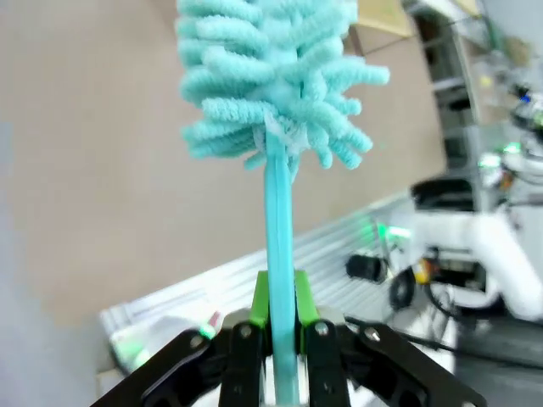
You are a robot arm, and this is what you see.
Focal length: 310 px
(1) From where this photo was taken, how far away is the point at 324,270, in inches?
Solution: 34.3 inches
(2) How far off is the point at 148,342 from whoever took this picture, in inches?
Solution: 21.0 inches
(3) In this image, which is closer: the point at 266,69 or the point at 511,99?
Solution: the point at 266,69
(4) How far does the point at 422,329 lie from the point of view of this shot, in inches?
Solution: 40.5 inches
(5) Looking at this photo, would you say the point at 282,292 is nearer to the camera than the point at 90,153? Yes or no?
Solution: yes
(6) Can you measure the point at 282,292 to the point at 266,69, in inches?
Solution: 3.3 inches
